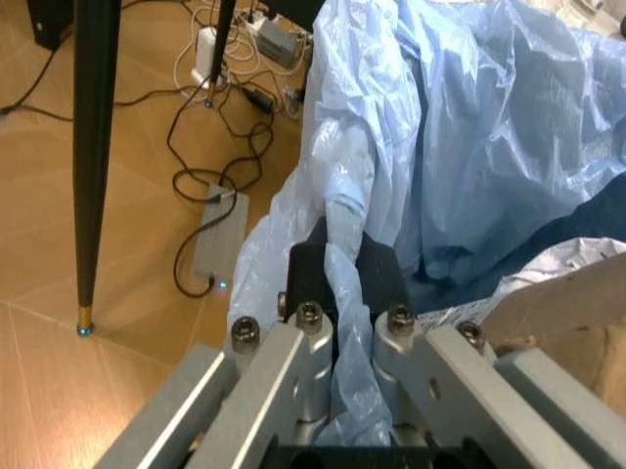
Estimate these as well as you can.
1. Would you say point (x=145, y=358) lies more than 40 centimetres from where the camera is? (Y/N)
Y
2. Tell me the distance from the camera to point (x=22, y=112). Use cm.
Depth: 91.3 centimetres.
3. Given point (x=120, y=63) and point (x=38, y=421), return the one closer to the camera.
Point (x=38, y=421) sits closer.
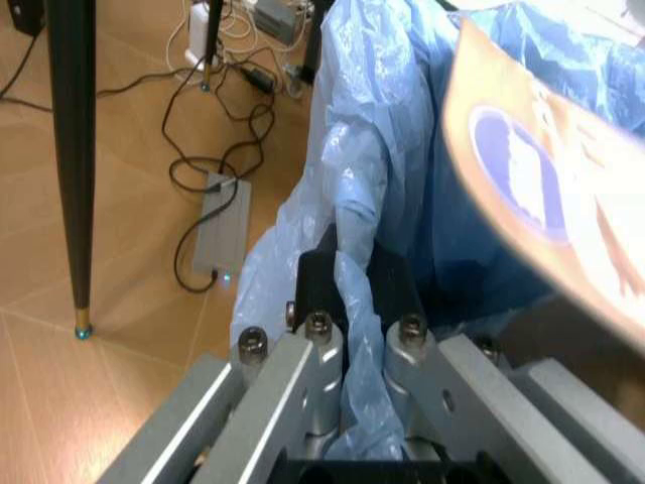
4. Would you say point (x=124, y=110) lies more than 200 centimetres from where the camera is? (Y/N)
N
5. Tell me the distance from the camera to point (x=140, y=57). Use cm.
Depth: 113.3 centimetres.
6. Given point (x=108, y=94) and point (x=129, y=328), return the one closer to the camera.
Point (x=129, y=328) sits closer.
